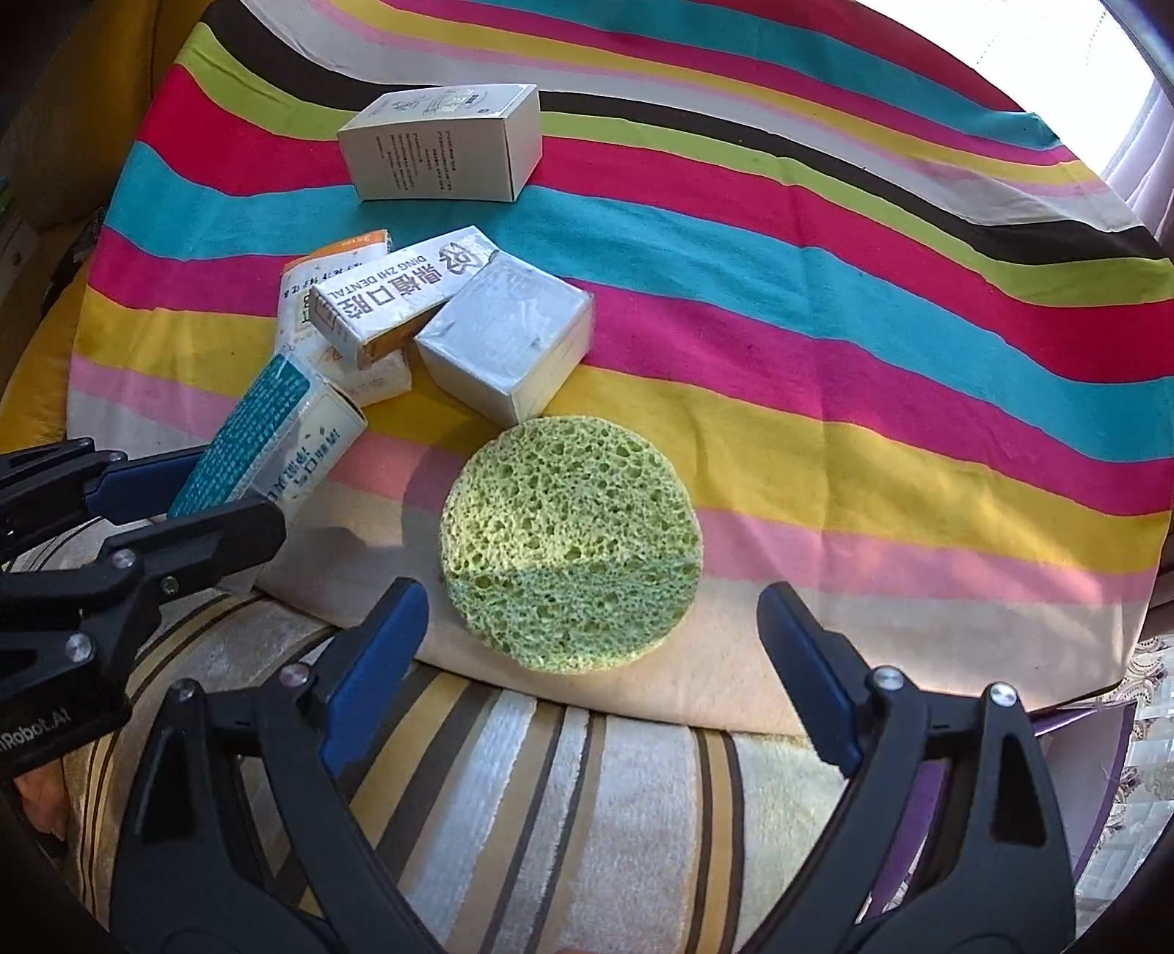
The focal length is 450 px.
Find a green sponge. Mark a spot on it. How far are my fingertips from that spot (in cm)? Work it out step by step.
Where the fingertips would meet: at (598, 581), depth ≈ 12.9 cm
Green sponge: at (569, 525), depth ≈ 13.0 cm
Forward = object depth - fingertip depth = 13.0 - 12.9 = 0.1 cm
Right of the fingertips ≈ -0.8 cm
Down from the fingertips ≈ -1.7 cm
Distance = √(forward² + right² + down²) = √(0.1² + (-0.8)² + (-1.7)²) = 1.9 cm
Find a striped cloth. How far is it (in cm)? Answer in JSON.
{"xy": [882, 323], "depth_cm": 19.0}
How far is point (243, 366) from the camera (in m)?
0.161
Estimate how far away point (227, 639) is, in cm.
10.1
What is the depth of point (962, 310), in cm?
20.7
